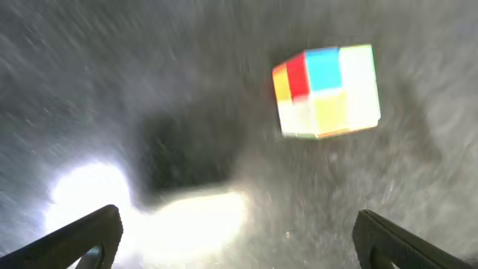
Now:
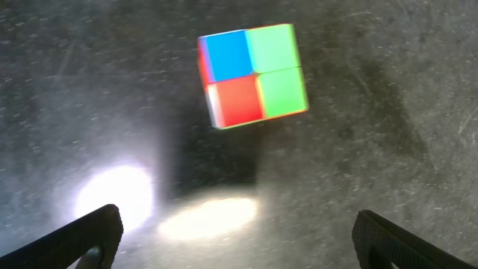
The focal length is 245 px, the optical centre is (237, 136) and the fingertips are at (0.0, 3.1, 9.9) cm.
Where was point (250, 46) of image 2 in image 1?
[341, 64]
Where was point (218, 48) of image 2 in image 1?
[317, 64]
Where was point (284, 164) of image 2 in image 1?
[336, 168]
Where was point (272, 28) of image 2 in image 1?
[358, 48]
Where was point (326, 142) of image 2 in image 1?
[369, 149]
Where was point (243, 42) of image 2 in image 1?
[336, 60]
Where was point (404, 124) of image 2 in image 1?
[426, 136]
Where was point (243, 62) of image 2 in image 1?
[335, 77]
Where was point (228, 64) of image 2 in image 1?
[324, 79]
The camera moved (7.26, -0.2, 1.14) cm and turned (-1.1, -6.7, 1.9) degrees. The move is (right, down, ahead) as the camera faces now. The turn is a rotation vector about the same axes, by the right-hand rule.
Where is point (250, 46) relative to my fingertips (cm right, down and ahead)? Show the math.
Match in image 1: (341, 64)
Lens distortion: small
Corrected for the turn = (341, 64) rotated by (1.1, 6.7, -1.9) degrees = (375, 50)
Shift in x = 375 - 250 = 125 px
Pixels from centre = 375 - 237 = 138 px
Depth = (focal length * move right - pixels from centre * move ahead) / shift = (245 * 7.26 - 138 * 1.14) / 125 = (1778.7 - 157.32) / 125 = 1621.38 / 125 = 13.0 cm
Right of the camera = (x - centre x) * depth / focal length = (250 - 237) * 13.0 / 245 = 0.7 cm
Down from the camera = (y - centre y) * depth / focal length = (46 - 136) * 13.0 / 245 = -4.8 cm
From the fingertips = (right, down, depth) - fingertips = (0.7, -4.8, 13.0) - (0.0, 3.1, 9.9) = (0.7, -7.9, 3.1) cm
Is that point where the fingertips would close? no
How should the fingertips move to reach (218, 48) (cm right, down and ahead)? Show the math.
Match in image 1: (317, 64)
Lens distortion: small
Corrected for the turn = (317, 64) rotated by (1.1, 6.7, -1.9) degrees = (348, 52)
Shift in x = 348 - 218 = 130 px
Pixels from centre = 348 - 237 = 111 px
Depth = (focal length * move right - pixels from centre * move ahead) / shift = (245 * 7.26 - 111 * 1.14) / 130 = (1778.7 - 126.54) / 130 = 1652.16 / 130 = 12.7 cm
Right of the camera = (x - centre x) * depth / focal length = (218 - 237) * 12.7 / 245 = -1.0 cm
Down from the camera = (y - centre y) * depth / focal length = (48 - 136) * 12.7 / 245 = -4.6 cm
From the fingertips = (right, down, depth) - fingertips = (-1.0, -4.6, 12.7) - (0.0, 3.1, 9.9) = (-1.0, -7.7, 2.8) cm
Is that point where the fingertips would close? no
